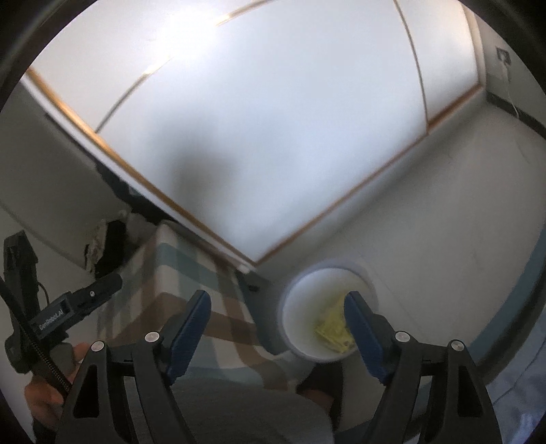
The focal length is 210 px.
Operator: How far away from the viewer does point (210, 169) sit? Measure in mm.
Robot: 391 millimetres.
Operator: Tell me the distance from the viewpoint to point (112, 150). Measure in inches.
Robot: 10.7 inches.
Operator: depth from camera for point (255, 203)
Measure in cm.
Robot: 49.3 centimetres.
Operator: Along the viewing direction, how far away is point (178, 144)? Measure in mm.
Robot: 331 millimetres.
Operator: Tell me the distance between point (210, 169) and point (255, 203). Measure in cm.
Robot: 14.3 centimetres.
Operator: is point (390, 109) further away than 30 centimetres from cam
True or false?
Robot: True.
